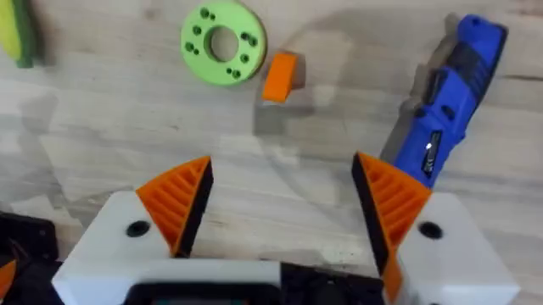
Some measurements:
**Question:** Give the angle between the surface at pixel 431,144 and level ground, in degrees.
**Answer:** 9 degrees

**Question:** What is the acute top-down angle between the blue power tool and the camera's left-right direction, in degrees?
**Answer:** 71 degrees

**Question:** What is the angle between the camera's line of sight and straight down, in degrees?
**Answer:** 20 degrees

